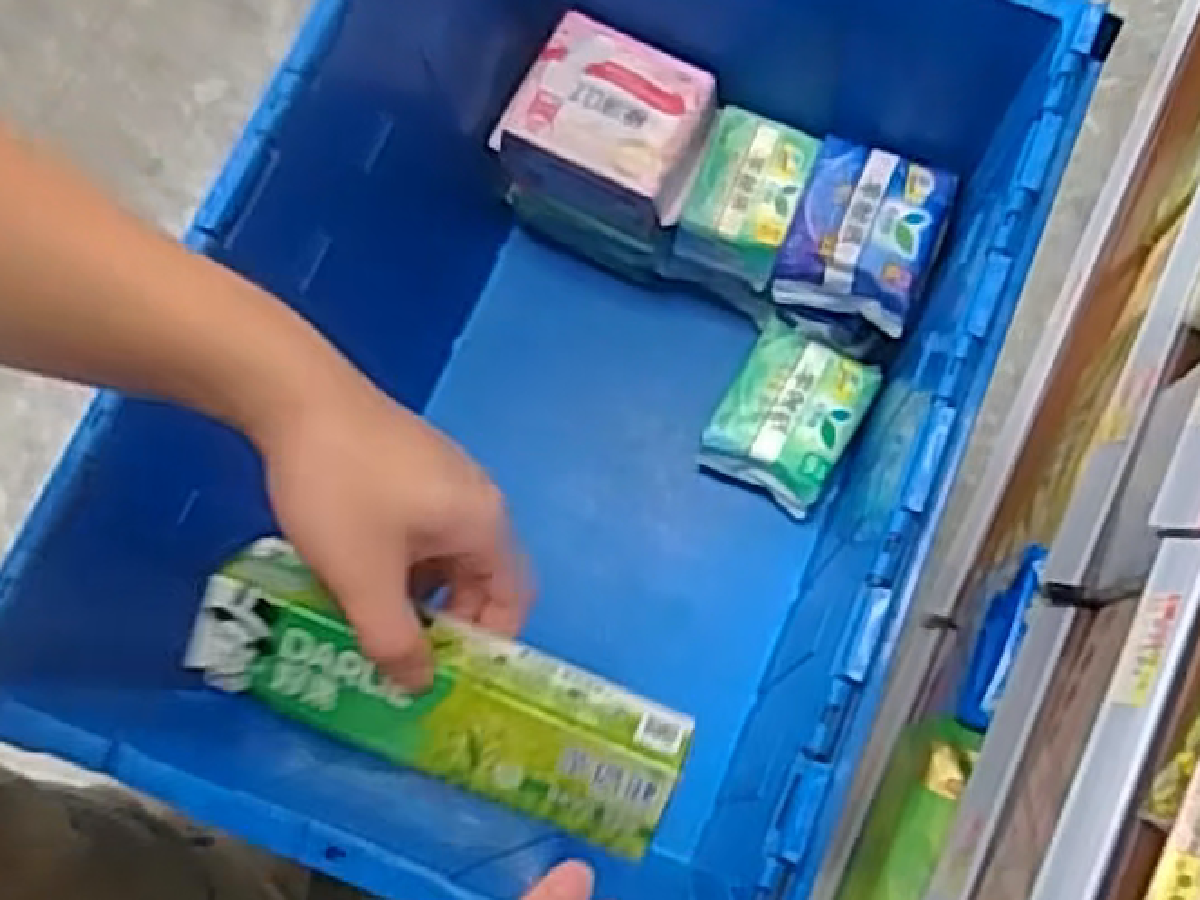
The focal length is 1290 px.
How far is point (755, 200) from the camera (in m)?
0.92
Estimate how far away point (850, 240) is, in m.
0.89
